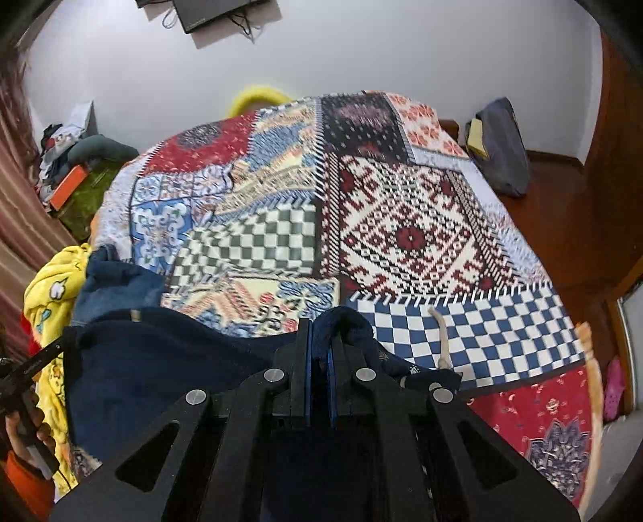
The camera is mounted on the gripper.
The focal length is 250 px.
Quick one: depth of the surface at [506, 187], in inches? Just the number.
32.9
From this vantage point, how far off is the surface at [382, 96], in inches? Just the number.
16.5
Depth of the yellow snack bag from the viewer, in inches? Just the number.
not in this picture
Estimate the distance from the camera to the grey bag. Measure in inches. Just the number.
30.7
